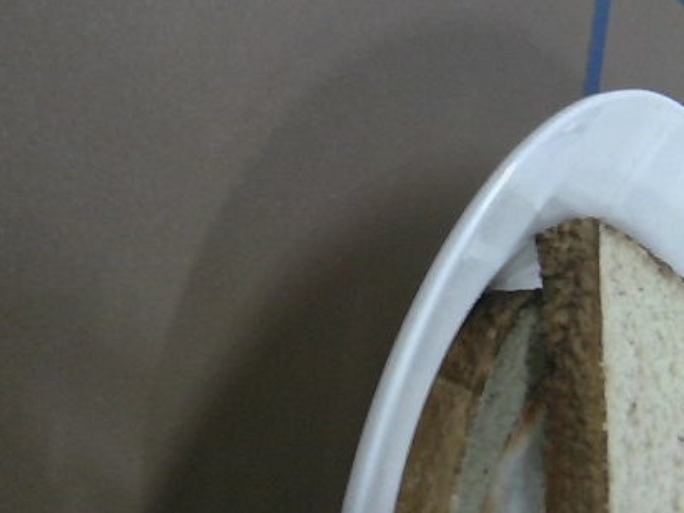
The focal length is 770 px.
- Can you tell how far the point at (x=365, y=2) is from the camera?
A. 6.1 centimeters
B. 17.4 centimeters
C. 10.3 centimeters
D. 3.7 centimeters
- B
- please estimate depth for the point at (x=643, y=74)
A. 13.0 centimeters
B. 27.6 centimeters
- B
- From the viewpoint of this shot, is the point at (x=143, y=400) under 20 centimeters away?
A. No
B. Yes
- B
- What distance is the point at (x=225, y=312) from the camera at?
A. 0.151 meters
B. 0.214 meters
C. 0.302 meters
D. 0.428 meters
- A
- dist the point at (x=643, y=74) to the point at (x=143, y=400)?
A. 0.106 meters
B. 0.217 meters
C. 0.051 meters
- B
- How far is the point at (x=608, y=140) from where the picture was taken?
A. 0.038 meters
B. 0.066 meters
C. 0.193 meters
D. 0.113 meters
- C
